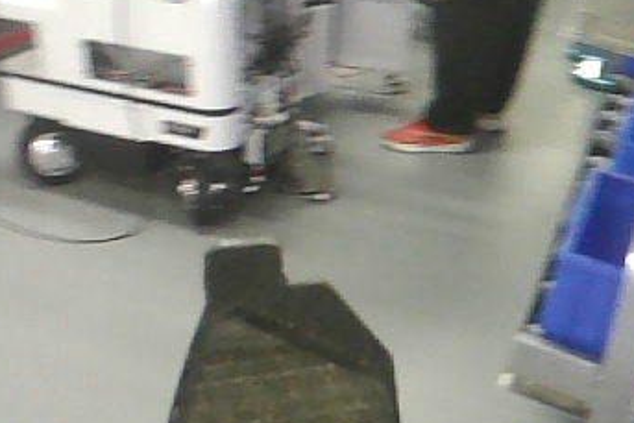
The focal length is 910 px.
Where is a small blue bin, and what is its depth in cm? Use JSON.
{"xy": [583, 296], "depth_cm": 129.6}
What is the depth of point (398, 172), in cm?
279.4
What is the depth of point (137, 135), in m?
2.378
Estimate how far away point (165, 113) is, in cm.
230.2
